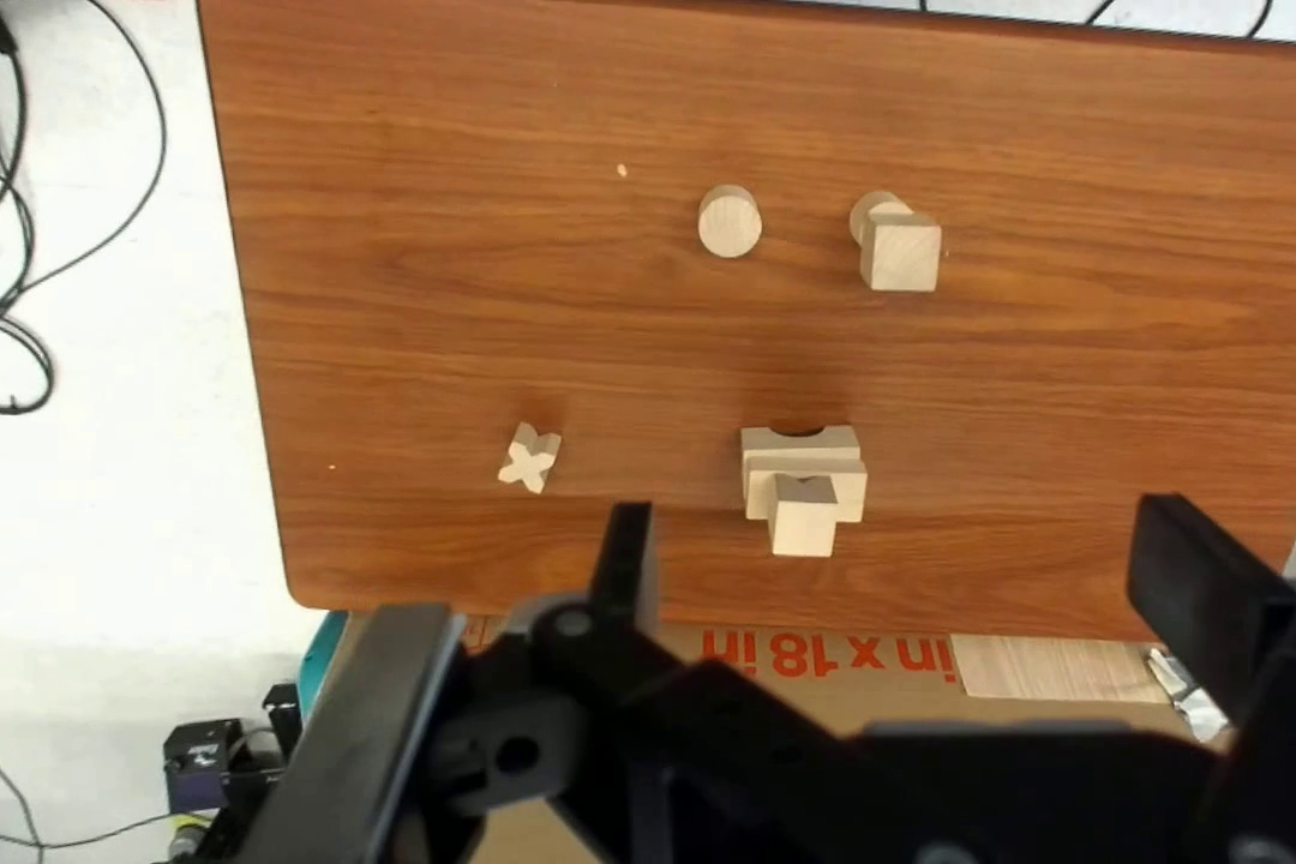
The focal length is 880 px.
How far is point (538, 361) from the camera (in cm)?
46.7
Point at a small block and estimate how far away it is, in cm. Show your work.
Pixel: (900, 241)
Endpoints: (862, 252), (940, 252)
Size in pixels = 940 - 862 = 78 px
Real size: about 3.4 cm
Depth = focal length * real size / size in pixels = 880 * 3.4 / 78 = 38.4 cm
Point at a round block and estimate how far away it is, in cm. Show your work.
Pixel: (730, 226)
Endpoints: (730, 185), (730, 257)
Size in pixels = 257 - 185 = 72 px
Real size: about 3.3 cm
Depth = focal length * real size / size in pixels = 880 * 3.3 / 72 = 40.3 cm
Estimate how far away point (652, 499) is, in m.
0.505
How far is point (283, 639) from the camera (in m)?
1.466
